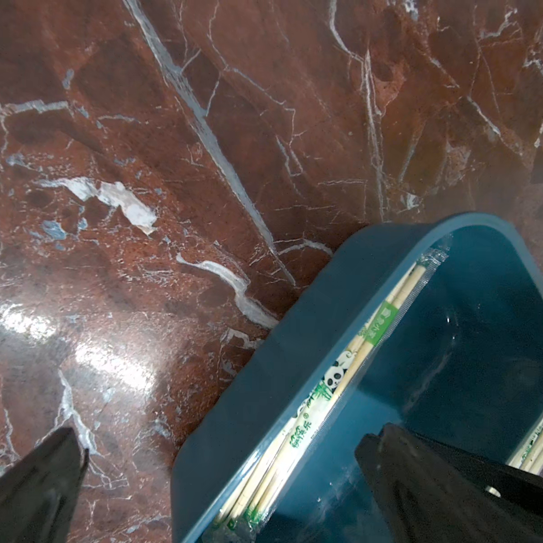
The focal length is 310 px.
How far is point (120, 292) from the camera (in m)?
0.163
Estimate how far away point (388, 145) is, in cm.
19.1
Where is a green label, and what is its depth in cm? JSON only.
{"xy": [388, 315], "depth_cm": 19.5}
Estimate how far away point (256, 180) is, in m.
0.171
